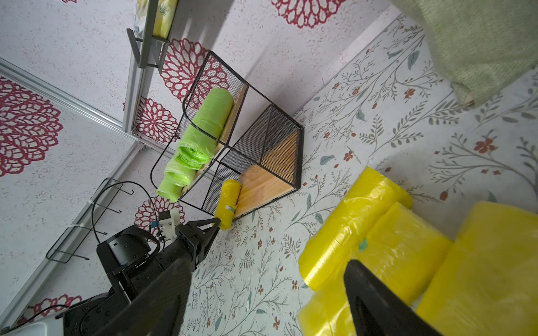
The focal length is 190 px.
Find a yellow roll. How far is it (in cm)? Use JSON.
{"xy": [374, 193], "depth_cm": 18.4}
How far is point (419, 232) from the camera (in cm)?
13.7
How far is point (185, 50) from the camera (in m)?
0.510
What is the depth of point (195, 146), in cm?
29.1
